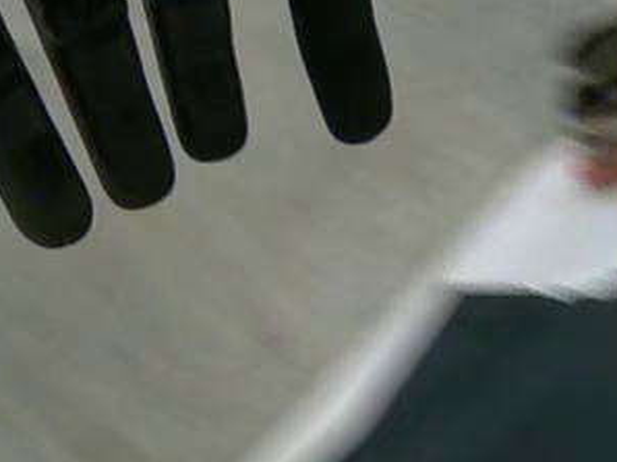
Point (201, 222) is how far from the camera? Somewhere near 74 centimetres.
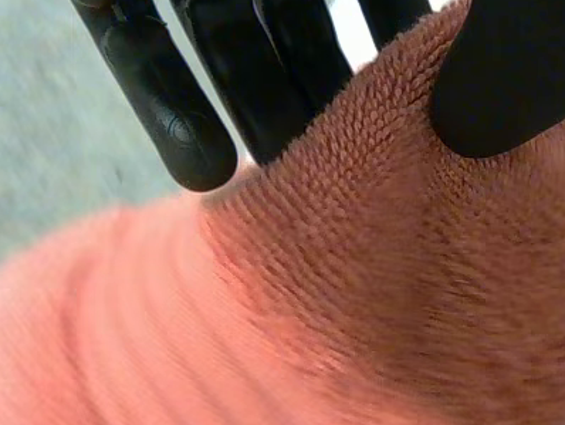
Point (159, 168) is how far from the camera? Somewhere near 59 centimetres.
